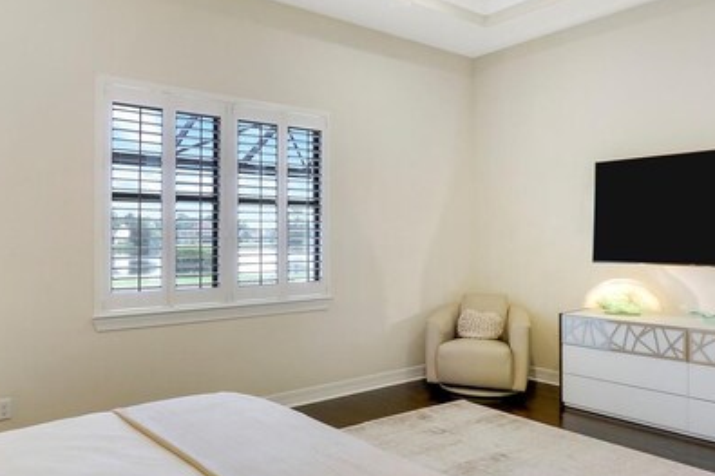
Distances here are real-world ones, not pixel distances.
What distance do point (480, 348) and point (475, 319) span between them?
47 centimetres

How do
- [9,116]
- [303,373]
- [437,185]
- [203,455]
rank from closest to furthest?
[203,455] < [9,116] < [303,373] < [437,185]

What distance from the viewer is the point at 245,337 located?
4.08 m

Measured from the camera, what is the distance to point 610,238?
15.1 feet

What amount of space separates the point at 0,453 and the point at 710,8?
4.96 metres

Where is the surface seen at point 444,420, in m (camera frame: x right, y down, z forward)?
(0.60, 1.28, 3.98)

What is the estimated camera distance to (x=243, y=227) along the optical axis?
4114mm

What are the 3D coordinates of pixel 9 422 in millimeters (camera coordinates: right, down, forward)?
(-1958, 1039, 3080)

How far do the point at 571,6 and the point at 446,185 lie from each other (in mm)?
1738

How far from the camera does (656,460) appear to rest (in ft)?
10.9

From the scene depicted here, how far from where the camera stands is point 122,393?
3494 millimetres

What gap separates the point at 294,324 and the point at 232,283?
0.62 m

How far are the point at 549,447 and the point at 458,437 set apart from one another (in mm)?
541

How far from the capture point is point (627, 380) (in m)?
4.07

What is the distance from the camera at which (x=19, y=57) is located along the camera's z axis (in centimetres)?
318

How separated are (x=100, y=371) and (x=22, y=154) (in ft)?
4.40

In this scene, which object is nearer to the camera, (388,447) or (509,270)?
(388,447)

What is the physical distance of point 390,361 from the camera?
4976 mm

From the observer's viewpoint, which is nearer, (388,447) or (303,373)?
(388,447)

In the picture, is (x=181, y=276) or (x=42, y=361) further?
(x=181, y=276)

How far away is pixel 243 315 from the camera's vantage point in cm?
408

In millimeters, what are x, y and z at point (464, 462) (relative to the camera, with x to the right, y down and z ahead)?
(605, 1280, 3244)

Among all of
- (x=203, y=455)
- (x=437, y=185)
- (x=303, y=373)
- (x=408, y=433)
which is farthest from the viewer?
(x=437, y=185)
